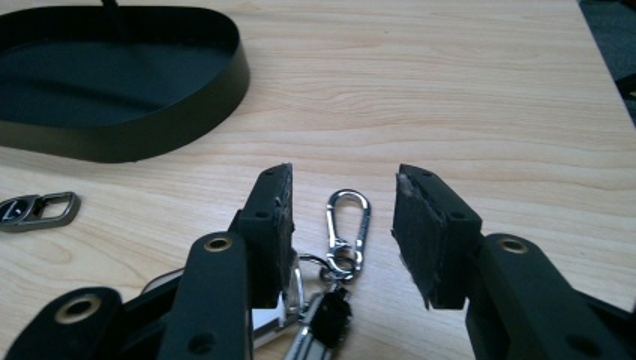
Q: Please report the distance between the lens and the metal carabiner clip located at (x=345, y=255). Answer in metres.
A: 0.150 m.
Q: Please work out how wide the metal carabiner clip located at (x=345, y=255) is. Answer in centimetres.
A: 1.8 cm.
